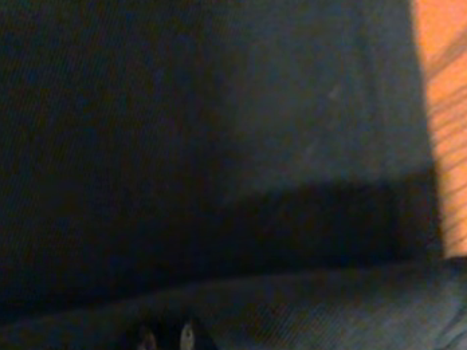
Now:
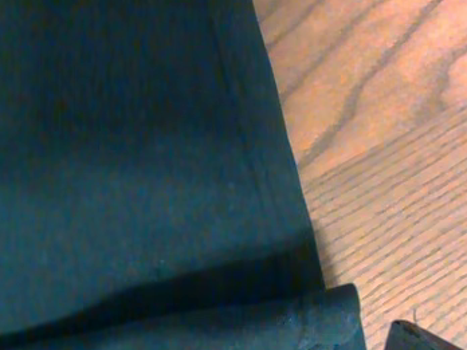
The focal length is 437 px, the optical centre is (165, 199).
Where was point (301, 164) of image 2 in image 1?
[428, 75]
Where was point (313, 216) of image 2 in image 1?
[441, 147]
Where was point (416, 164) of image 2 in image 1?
out of view
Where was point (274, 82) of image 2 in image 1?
out of view
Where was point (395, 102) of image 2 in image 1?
out of view
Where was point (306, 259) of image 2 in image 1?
[428, 207]
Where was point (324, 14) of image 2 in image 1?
out of view
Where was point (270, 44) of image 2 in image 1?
out of view
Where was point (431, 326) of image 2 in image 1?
out of view
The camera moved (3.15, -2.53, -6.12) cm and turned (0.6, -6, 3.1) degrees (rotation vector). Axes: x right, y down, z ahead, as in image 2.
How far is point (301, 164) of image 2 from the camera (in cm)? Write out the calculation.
In image 1: (428, 75)
Lens distortion: small
With the camera's turn undone = (428, 75) rotated by (-0.6, 6, -3.1) degrees = (486, 55)
Shift in x = 486 - 301 = 185 px
Pixels from centre = 486 - 165 = 321 px
Depth = (focal length * move right - pixels from centre * move ahead) / shift = (437 * 3.15 - 321 * (-6.12)) / 185 = (1376.55 - (-1964.52)) / 185 = 3341.07 / 185 = 18.1 cm
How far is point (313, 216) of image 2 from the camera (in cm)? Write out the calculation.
In image 1: (441, 147)
Lens distortion: small
With the camera's turn undone = (441, 147) rotated by (-0.6, 6, -3.1) degrees = (506, 131)
Shift in x = 506 - 313 = 193 px
Pixels from centre = 506 - 165 = 341 px
Depth = (focal length * move right - pixels from centre * move ahead) / shift = (437 * 3.15 - 341 * (-6.12)) / 193 = (1376.55 - (-2086.92)) / 193 = 3463.47 / 193 = 17.9 cm
